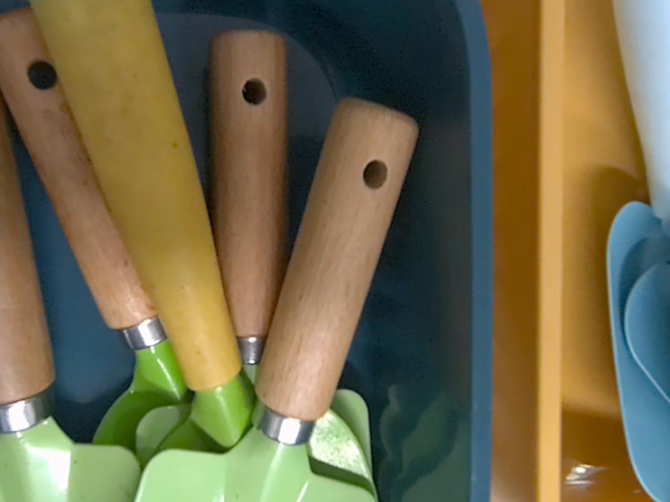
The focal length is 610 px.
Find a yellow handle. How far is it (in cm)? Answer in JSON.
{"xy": [92, 4], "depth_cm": 12.6}
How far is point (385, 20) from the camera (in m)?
0.15
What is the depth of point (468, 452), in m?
0.14
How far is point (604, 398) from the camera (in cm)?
21.3
